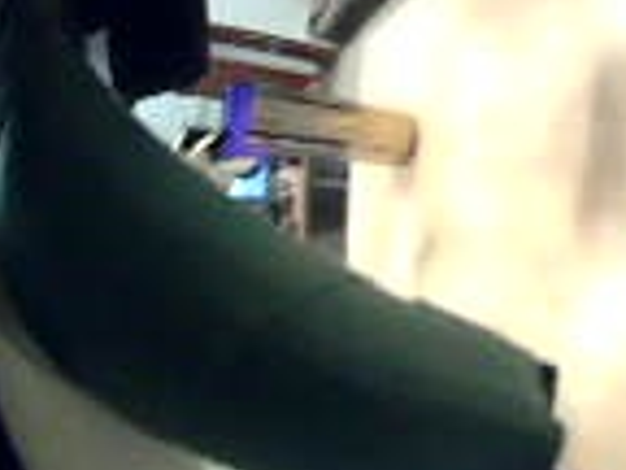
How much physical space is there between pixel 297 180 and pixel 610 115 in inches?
61.49

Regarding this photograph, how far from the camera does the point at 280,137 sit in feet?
1.754

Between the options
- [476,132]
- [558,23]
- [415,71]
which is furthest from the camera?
[415,71]

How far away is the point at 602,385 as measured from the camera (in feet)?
0.692

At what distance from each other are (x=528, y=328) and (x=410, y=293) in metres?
0.288

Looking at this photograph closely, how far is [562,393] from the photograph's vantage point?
259 millimetres

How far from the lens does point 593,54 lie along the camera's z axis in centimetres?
20.6

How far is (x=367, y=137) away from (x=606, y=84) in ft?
1.270

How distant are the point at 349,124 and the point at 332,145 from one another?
0.046 meters

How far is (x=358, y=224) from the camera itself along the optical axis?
0.859 metres

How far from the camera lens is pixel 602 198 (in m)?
0.207

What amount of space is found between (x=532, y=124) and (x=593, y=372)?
0.282 m

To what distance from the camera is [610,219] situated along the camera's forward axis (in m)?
0.198

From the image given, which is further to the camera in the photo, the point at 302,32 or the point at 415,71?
the point at 302,32

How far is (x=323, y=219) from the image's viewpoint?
3.051 m

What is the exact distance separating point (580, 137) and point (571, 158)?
0.025 metres

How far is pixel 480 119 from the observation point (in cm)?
39.0

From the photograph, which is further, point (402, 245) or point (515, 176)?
point (402, 245)

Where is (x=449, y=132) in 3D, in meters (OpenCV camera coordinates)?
(0.193, -0.156, 0.463)

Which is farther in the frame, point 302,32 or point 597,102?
point 302,32

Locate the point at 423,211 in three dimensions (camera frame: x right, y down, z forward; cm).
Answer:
(17.7, -3.9, 53.8)

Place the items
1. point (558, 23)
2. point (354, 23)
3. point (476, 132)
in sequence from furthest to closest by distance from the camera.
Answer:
point (354, 23) → point (476, 132) → point (558, 23)

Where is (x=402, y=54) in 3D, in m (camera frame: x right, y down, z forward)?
(0.153, -0.389, 0.664)
